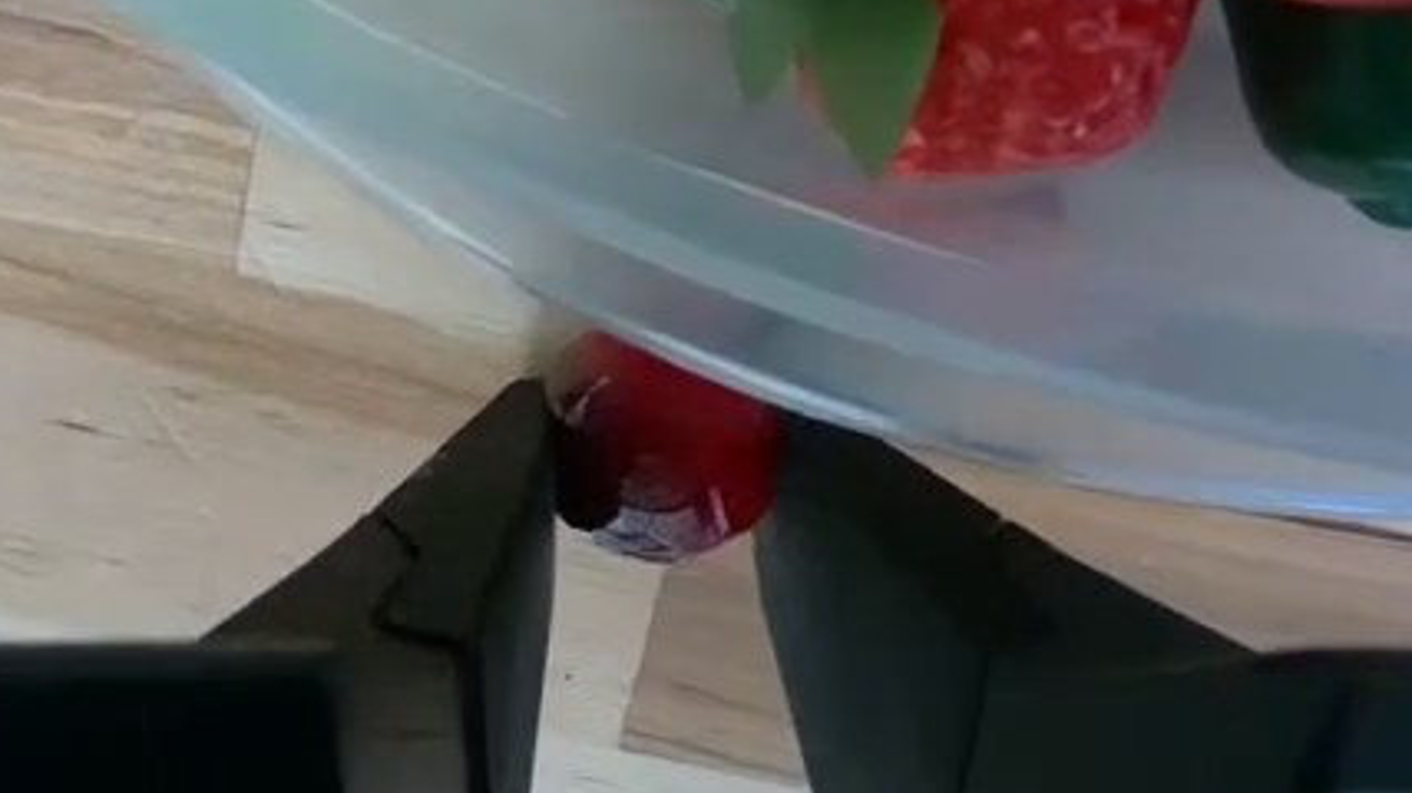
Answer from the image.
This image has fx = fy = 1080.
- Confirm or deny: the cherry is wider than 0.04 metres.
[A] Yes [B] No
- [B]
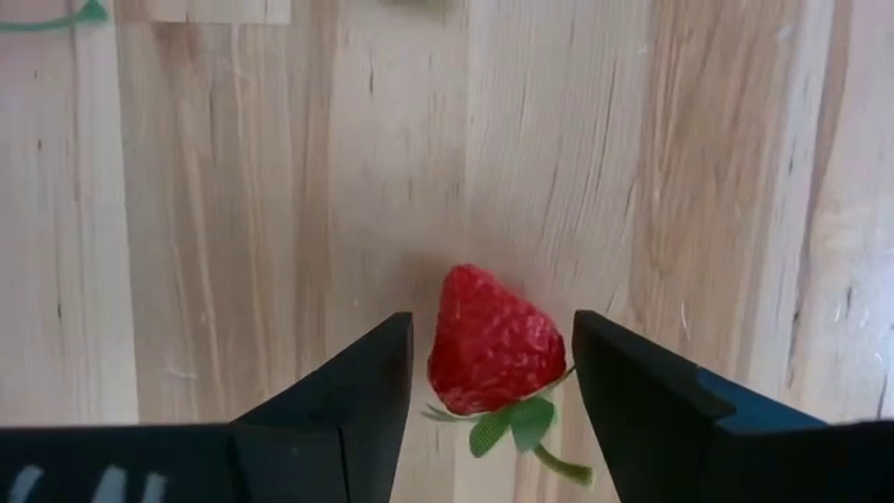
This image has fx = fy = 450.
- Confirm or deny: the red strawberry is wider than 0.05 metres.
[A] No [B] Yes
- [A]
